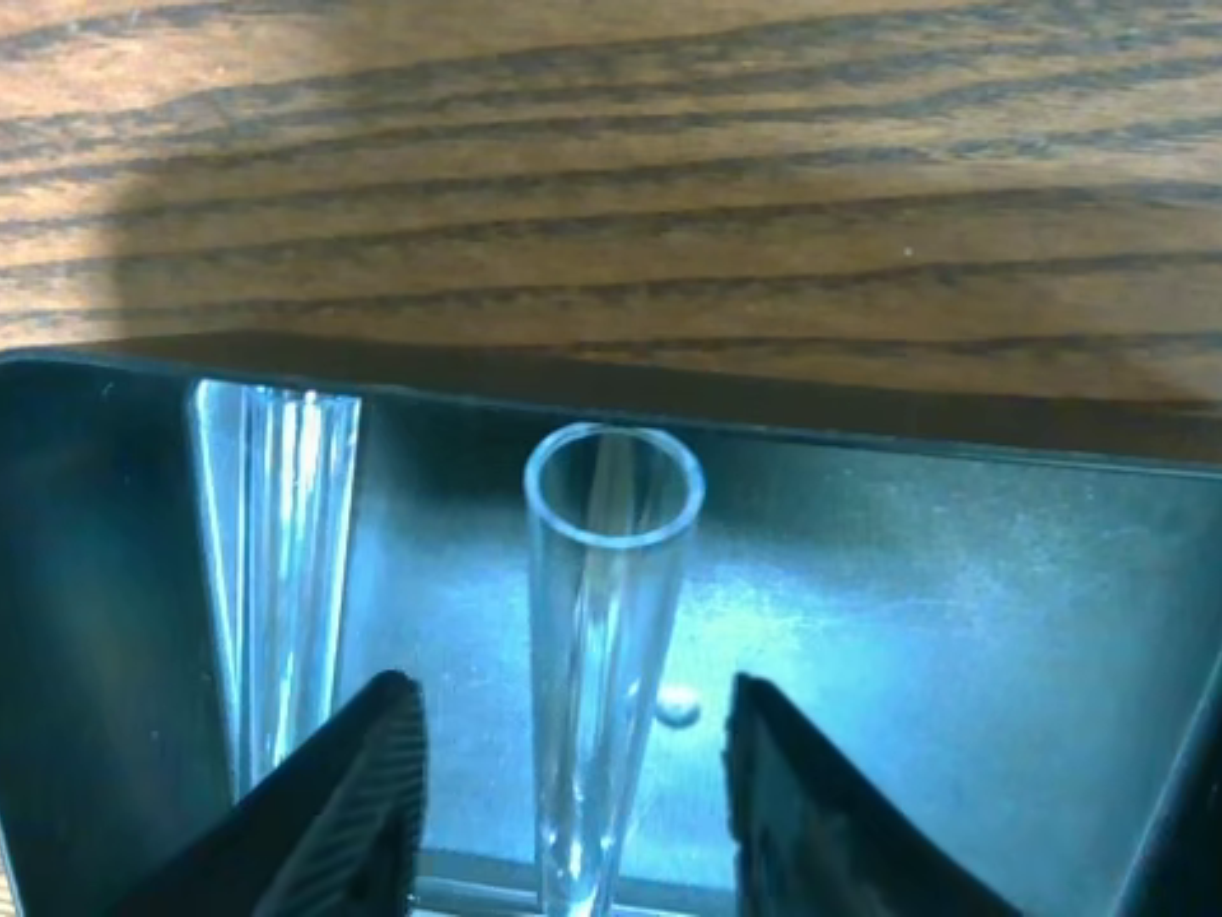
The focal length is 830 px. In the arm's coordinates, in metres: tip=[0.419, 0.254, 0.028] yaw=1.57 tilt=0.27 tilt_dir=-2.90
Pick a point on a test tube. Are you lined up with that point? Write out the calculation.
Test tube: pixel (614, 574)
Spot straight below the gripper: (610, 574)
Gap right in the image ≈ 0.001 m
Gap up in the image ≈ 0.000 m
Image right, in the arm's axes = (cos(yaw), sin(yaw)) = (cos(1.57), sin(1.57)) = (0.001, 1.000)
Image up, in the arm's axes = (-sin(yaw), cos(yaw)) = (-1.000, 0.001)
Move = gap right * image right + gap up * image up = 0.001 * (0.001, 1.000) + 0.000 * (-1.000, 0.001) = (0.000, 0.001) m
Goal = tip + move = (0.419, 0.254) + (0.000, 0.001) = (0.419, 0.255) m
Distance to move = sqrt(0.000^2 + 0.001^2) = 0.001 m
Lined up (within 0.02 m)? 0.001 < 0.02, so yes
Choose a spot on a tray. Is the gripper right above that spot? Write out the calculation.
Tray: pixel (19, 587)
Spot straight below the gripper: (610, 574)
Gap right in the image ≈ -0.075 m
Gap up in the image ≈ 0.010 m
Image right, in the arm's axes = (cos(yaw), sin(yaw)) = (cos(1.57), sin(1.57)) = (0.001, 1.000)
Image up, in the arm's axes = (-sin(yaw), cos(yaw)) = (-1.000, 0.001)
Move = gap right * image right + gap up * image up = -0.075 * (0.001, 1.000) + 0.010 * (-1.000, 0.001) = (-0.010, -0.075) m
Goal = tip + move = (0.419, 0.254) + (-0.010, -0.075) = (0.409, 0.179) m
Distance to move = sqrt((-0.010)^2 + (-0.075)^2) = 0.076 m
Lined up (within 0.02 m)? 0.076 >= 0.02, so no
